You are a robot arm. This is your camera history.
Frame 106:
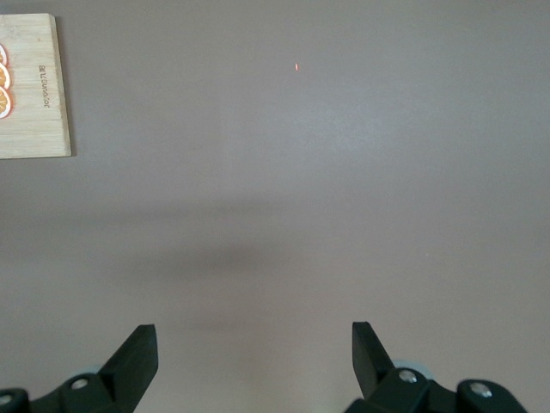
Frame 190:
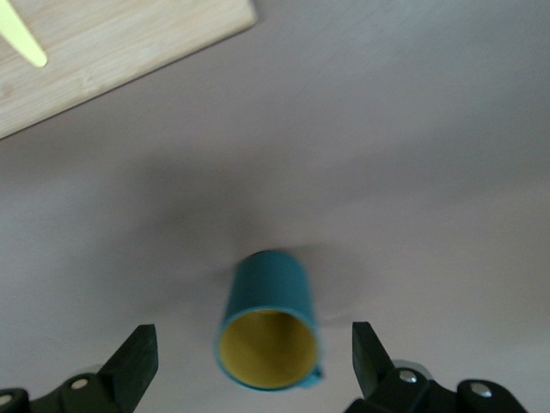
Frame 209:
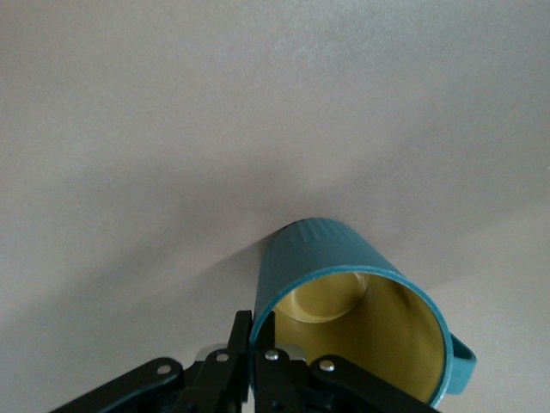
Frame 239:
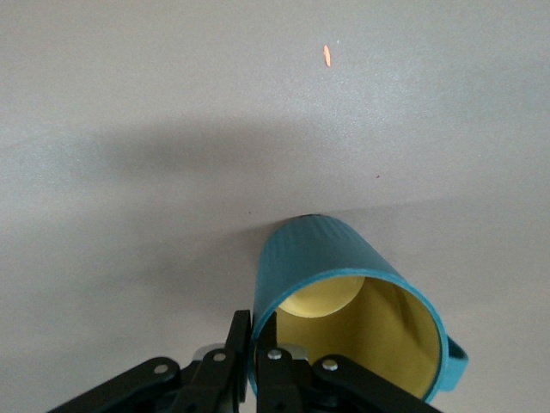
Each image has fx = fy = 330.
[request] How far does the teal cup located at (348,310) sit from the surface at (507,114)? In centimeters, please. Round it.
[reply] 15 cm
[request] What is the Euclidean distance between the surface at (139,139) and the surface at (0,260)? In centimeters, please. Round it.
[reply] 12 cm
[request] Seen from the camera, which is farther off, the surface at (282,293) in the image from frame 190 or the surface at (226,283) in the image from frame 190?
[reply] the surface at (226,283) in the image from frame 190
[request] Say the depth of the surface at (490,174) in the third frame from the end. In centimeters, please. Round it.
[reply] 29 cm
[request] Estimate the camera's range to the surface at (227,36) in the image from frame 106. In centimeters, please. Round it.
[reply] 57 cm
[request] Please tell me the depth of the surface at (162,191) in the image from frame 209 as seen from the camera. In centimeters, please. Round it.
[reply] 20 cm
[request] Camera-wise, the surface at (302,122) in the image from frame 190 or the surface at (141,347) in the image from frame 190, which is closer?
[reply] the surface at (141,347) in the image from frame 190
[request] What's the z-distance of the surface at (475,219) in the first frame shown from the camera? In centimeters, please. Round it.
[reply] 60 cm
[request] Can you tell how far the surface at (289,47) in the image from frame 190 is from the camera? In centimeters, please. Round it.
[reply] 26 cm
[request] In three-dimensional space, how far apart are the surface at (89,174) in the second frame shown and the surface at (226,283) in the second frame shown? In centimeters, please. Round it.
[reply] 16 cm
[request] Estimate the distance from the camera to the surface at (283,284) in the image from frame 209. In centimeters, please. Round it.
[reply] 13 cm
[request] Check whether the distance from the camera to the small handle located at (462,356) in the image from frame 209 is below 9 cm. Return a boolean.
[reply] false
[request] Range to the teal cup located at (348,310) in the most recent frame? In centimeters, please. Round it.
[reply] 22 cm
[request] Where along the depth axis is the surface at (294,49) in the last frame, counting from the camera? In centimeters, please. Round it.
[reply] 19 cm
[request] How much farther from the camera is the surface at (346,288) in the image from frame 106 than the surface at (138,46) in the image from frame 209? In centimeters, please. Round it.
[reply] 45 cm
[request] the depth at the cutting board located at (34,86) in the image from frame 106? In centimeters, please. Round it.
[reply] 57 cm
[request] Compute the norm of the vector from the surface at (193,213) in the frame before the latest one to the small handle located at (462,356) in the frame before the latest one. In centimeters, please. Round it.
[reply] 17 cm
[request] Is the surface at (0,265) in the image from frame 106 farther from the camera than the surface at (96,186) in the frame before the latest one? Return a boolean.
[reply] true
